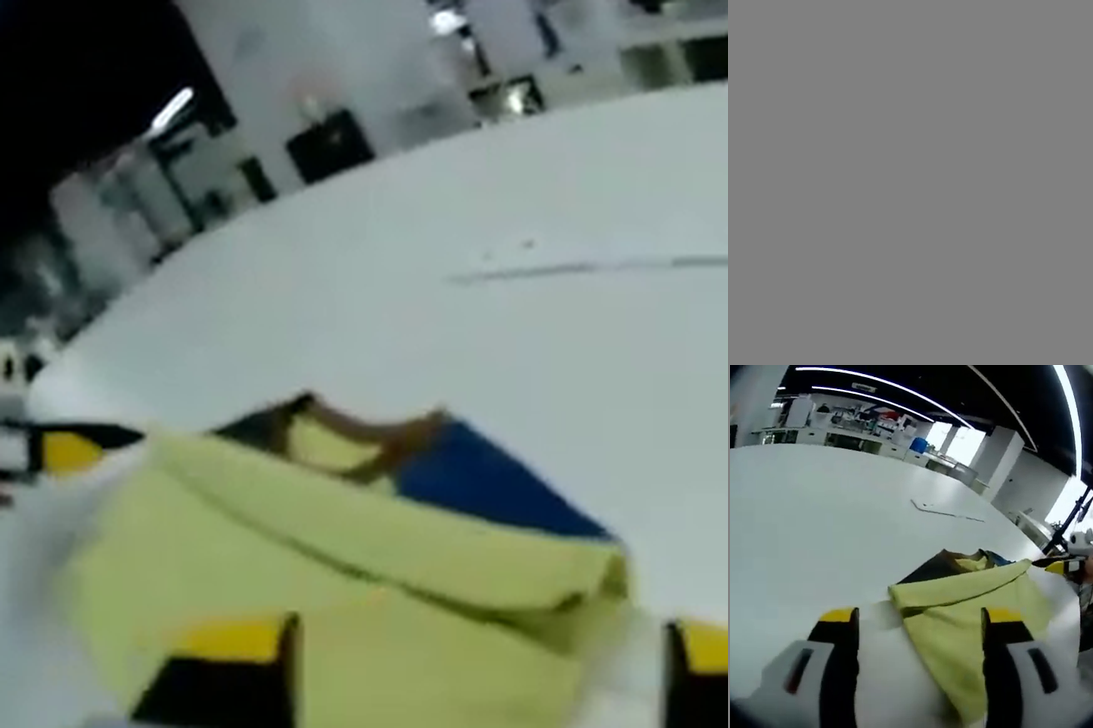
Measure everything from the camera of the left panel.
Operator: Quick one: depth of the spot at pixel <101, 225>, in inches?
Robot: 215.1 inches
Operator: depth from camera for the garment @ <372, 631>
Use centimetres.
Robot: 18.2 centimetres
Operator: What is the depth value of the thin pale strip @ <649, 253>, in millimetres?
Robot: 308 millimetres
